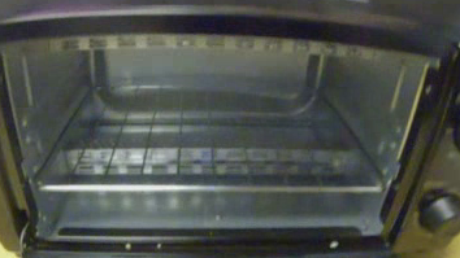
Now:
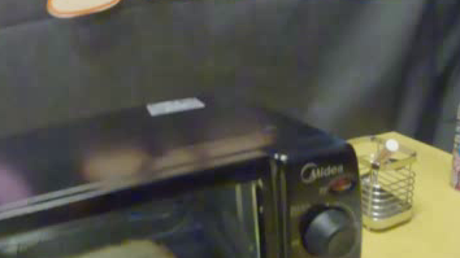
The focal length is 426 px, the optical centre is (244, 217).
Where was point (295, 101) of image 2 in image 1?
hidden
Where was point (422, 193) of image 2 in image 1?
out of view
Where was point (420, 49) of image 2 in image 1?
out of view
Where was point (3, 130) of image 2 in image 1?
[133, 1]
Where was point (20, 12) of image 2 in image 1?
out of view
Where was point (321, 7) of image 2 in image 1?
out of view
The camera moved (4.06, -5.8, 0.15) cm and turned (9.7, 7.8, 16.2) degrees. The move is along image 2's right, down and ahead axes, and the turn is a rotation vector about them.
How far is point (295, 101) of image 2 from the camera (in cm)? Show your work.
Same point in image 1: hidden, so can't triangulate
Estimated depth ≈ 73.3 cm
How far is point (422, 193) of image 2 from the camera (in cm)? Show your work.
Same point in image 1: out of view, so can't triangulate
Estimated depth ≈ 54.7 cm
